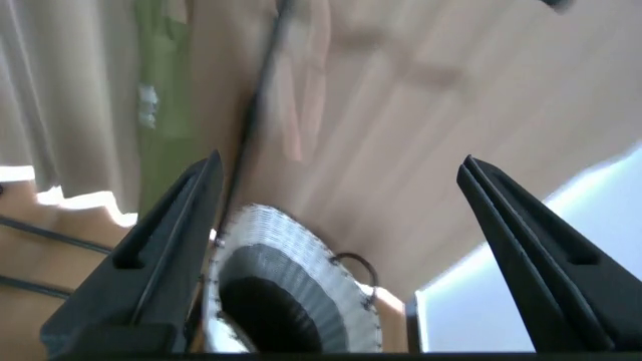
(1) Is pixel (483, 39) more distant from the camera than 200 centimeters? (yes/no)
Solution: No.
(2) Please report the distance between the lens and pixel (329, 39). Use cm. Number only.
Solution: 71.6
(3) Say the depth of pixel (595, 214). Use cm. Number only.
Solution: 78.5
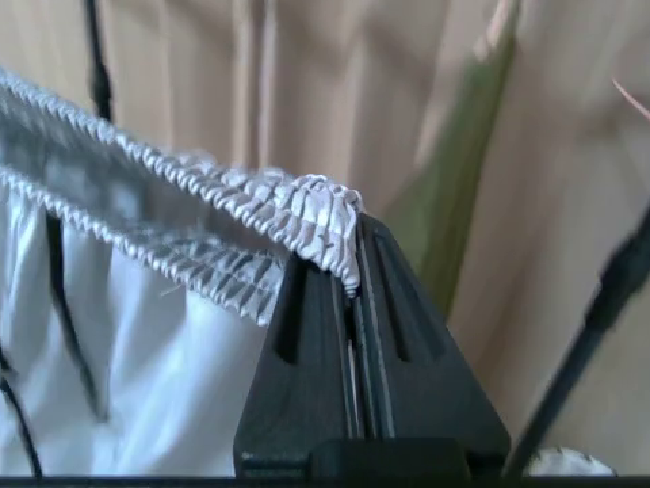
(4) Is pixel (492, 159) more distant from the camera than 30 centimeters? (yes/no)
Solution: Yes.
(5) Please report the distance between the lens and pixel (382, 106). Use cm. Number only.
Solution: 67.0
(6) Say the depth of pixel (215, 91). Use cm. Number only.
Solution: 75.6
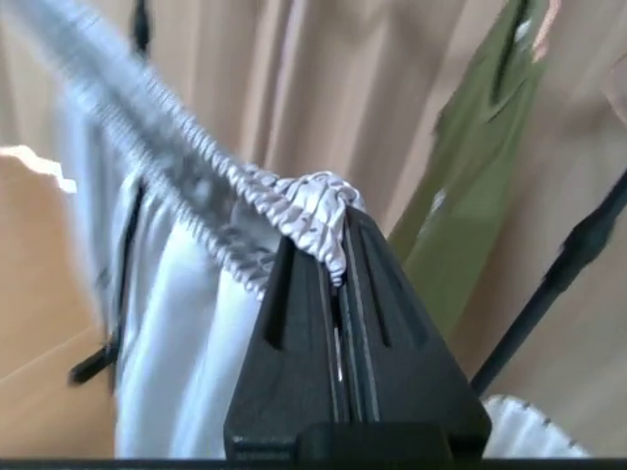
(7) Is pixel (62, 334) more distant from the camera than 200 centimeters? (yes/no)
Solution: No.
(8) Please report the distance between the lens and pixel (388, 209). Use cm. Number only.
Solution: 85.4
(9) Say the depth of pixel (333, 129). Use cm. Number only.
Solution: 82.1
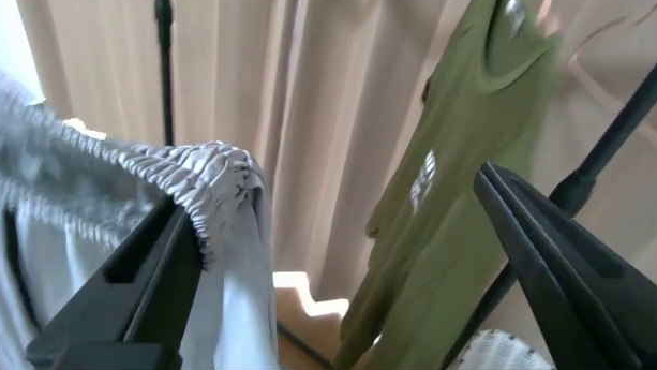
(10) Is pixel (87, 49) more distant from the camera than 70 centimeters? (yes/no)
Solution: Yes.
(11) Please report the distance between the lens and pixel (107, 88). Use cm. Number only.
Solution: 106.9
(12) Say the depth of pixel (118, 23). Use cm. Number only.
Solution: 88.1
